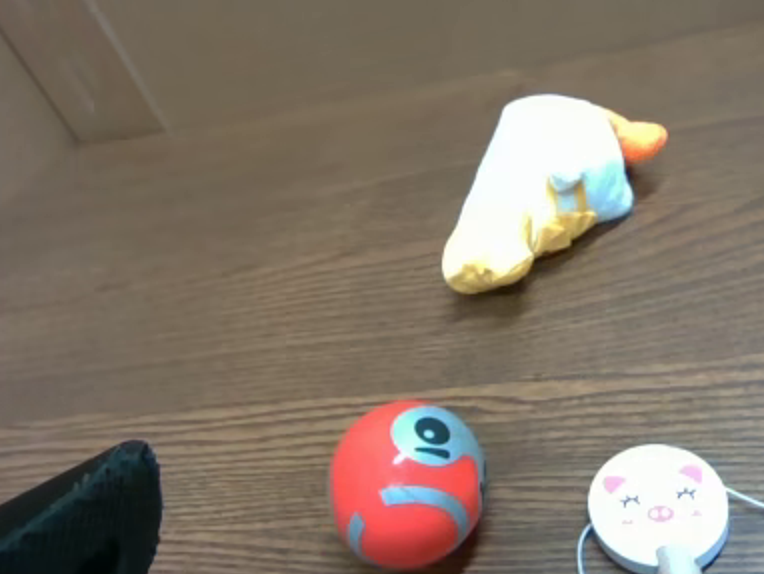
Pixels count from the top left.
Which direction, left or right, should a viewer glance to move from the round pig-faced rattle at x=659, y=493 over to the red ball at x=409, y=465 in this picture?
left
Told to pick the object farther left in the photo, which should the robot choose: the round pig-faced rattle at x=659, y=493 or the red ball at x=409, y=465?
the red ball
